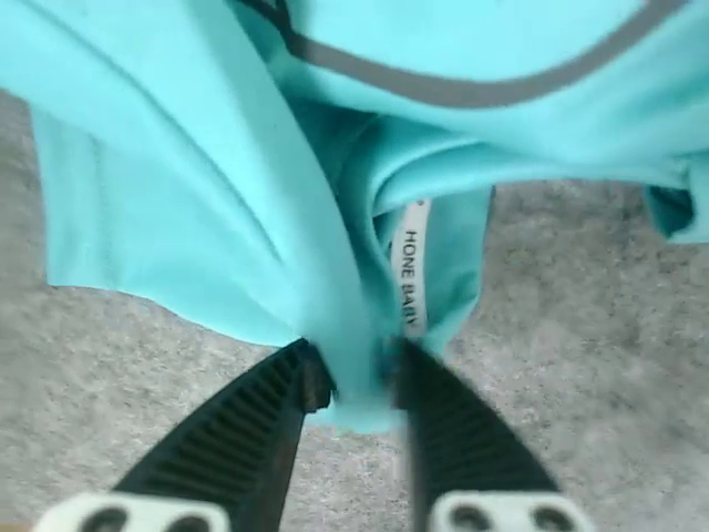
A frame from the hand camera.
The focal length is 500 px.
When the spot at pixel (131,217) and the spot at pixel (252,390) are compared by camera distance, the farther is the spot at pixel (131,217).
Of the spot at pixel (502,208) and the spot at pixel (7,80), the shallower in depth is the spot at pixel (7,80).
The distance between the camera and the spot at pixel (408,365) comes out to 118 millimeters.
